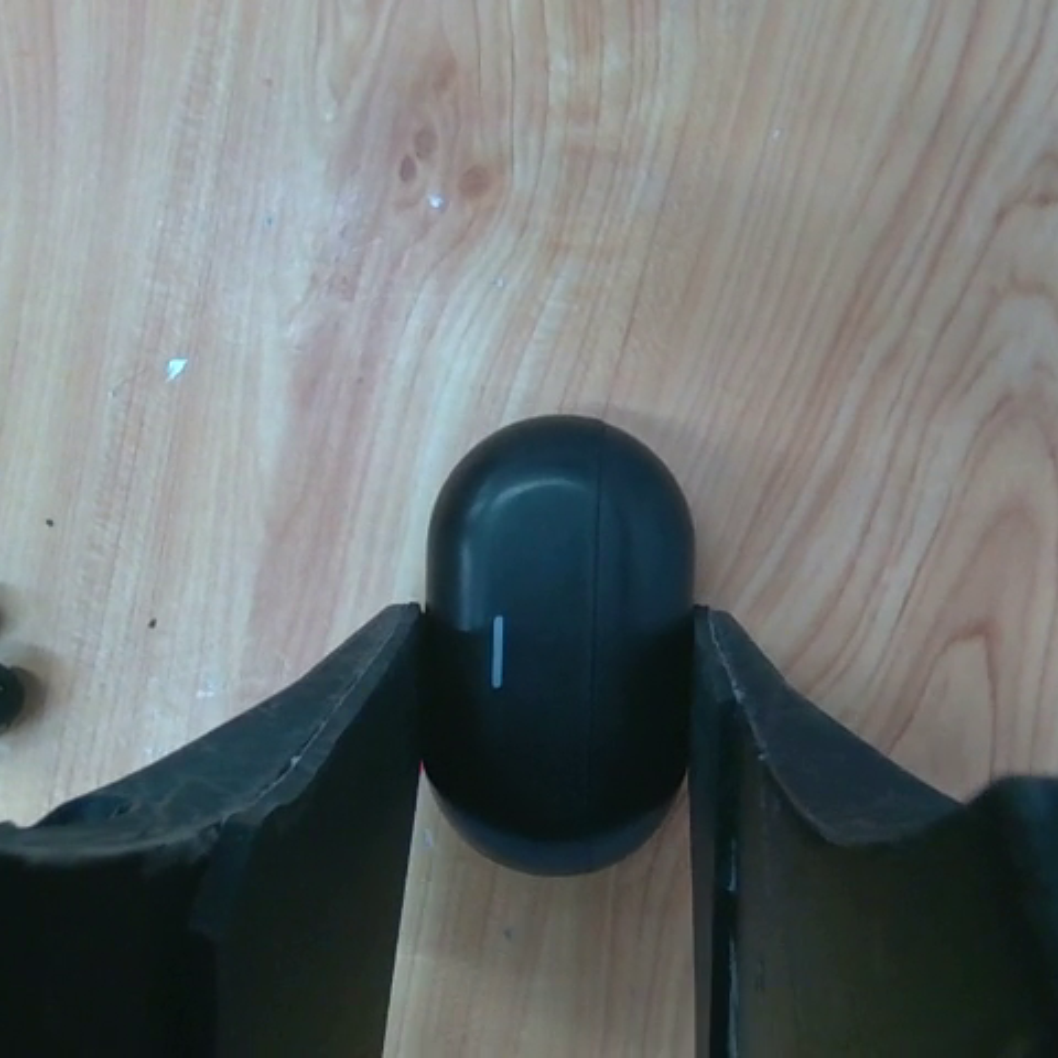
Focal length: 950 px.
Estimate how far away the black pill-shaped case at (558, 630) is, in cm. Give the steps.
True size: about 6.5 cm
Edge pixels: (550, 874), (565, 418)
Size in pixels = sqrt((565 - 550)^2 + (874 - 418)^2) = 456 px
Depth = focal length * true size / size in pixels = 950 * 6.5 / 456 = 13.5 cm
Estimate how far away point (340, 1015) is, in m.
0.099
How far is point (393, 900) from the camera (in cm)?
12.4
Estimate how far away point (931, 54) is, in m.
0.152
